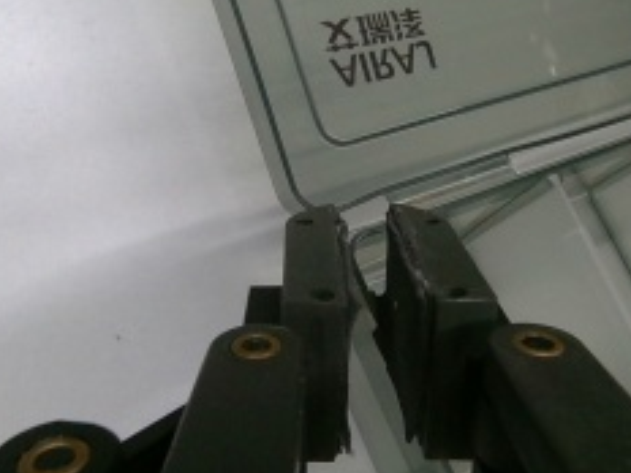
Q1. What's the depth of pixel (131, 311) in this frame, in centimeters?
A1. I'd say 13.1 centimeters.

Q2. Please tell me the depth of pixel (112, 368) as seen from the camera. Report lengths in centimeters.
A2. Roughly 12.6 centimeters from the viewpoint.

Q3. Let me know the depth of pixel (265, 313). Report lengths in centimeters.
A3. It's about 9.0 centimeters away.

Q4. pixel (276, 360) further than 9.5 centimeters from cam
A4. no

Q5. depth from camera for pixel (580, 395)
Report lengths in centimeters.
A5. Roughly 6.2 centimeters from the viewpoint.

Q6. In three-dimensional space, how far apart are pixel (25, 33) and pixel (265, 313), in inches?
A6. Best guess: 4.2 inches.

